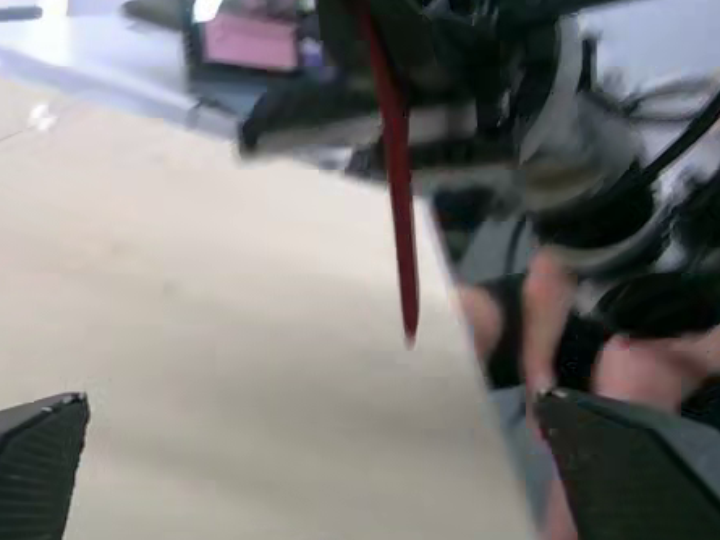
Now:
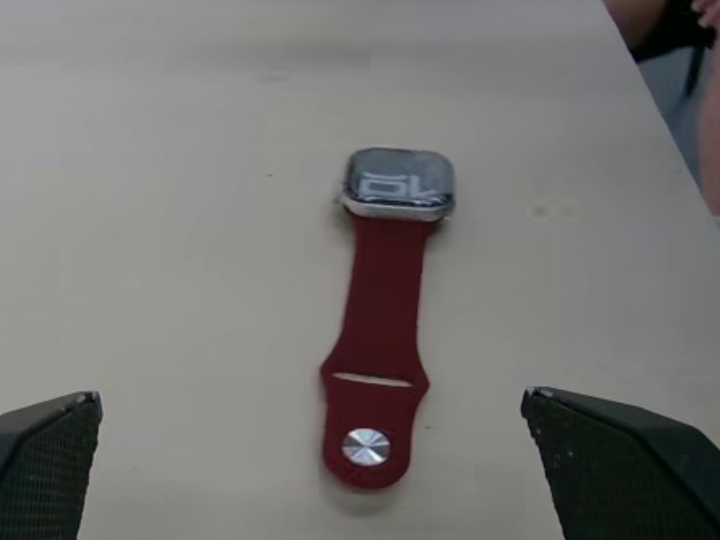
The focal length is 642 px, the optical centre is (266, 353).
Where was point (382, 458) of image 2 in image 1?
out of view
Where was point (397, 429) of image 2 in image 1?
out of view
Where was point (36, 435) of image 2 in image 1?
on the gripper
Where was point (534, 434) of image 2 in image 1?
on the gripper
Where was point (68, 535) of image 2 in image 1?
on the gripper
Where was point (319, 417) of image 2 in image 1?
out of view
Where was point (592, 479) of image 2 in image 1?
on the gripper
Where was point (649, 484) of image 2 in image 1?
on the gripper
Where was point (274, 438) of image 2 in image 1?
out of view
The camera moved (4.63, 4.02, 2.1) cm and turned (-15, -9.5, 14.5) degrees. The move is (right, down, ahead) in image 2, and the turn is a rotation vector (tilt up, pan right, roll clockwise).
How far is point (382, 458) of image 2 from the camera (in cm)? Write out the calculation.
Same point in image 1: out of view, so can't triangulate
Estimated depth ≈ 14.1 cm
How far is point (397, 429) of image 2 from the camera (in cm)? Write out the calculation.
Same point in image 1: out of view, so can't triangulate
Estimated depth ≈ 14.6 cm
